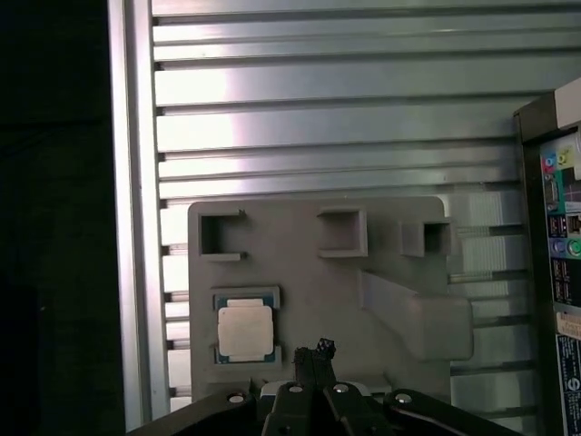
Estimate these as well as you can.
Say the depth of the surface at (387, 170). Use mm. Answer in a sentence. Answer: Seen from the camera, the surface at (387, 170) lies at a depth of 314 millimetres.
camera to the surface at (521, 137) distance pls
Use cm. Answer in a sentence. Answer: From the viewpoint of this photo, the surface at (521, 137) is 30.1 centimetres away.
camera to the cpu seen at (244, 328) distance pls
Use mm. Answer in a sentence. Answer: The z-distance from the camera to the cpu seen at (244, 328) is 283 millimetres.
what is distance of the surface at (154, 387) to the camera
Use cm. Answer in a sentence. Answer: Relative to the camera, the surface at (154, 387) sits at a depth of 30.1 centimetres.
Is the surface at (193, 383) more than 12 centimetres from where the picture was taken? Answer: yes
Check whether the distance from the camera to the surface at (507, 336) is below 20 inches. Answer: yes
